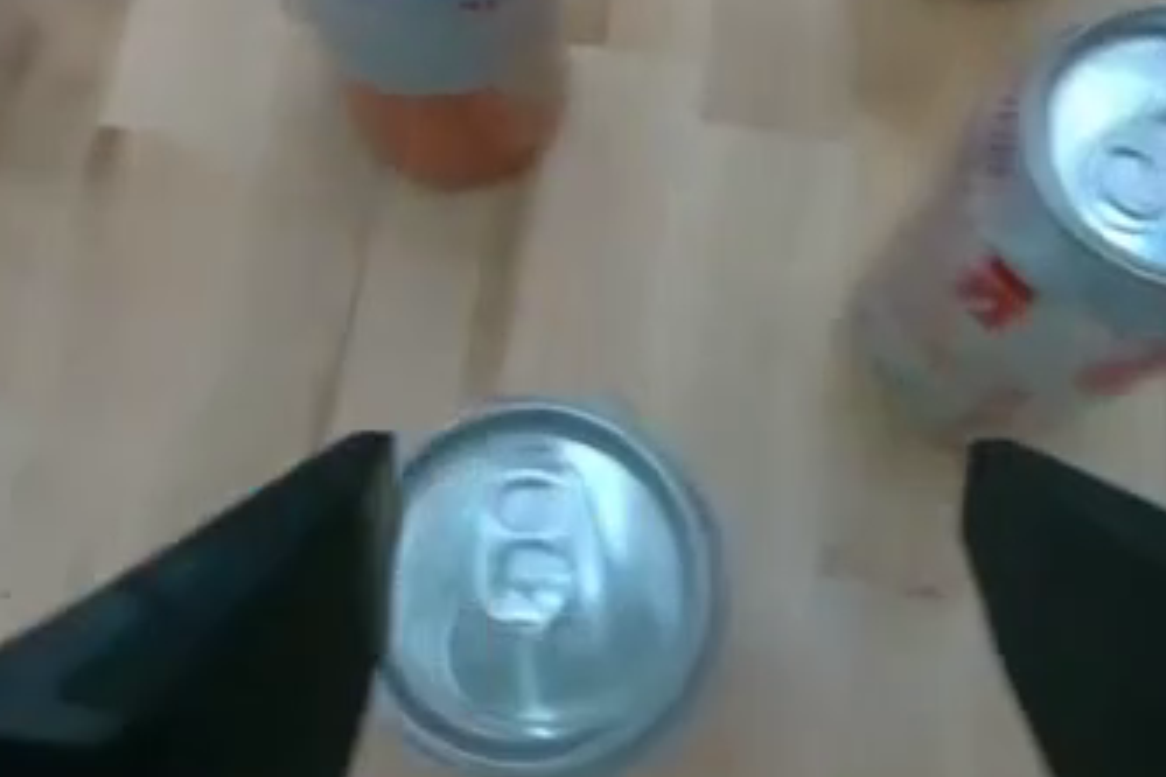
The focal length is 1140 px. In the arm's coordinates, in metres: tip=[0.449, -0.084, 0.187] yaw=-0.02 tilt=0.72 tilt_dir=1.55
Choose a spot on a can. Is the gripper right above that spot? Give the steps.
Can: pixel (516, 589)
Where the gripper would land: (651, 578)
Error right in the image ≈ -0.021 m
Error up in the image ≈ -0.002 m
Image right, in the arm's axes = (cos(yaw), sin(yaw)) = (cos(-0.02), sin(-0.02)) = (1.000, -0.020)
Image up, in the arm's axes = (-sin(yaw), cos(yaw)) = (0.020, 1.000)
Move = error right × image right + error up × image up = -0.021 × (1.000, -0.020) + (-0.002) × (0.020, 1.000) = (-0.021, -0.002) m
Goal = tip + move = (0.449, -0.084) + (-0.021, -0.002) = (0.428, -0.086) m
Length of the move = √((-0.021)² + (-0.002)²) = 0.021 m
Lined up (within 0.02 m)? 0.021 ≥ 0.02, so no
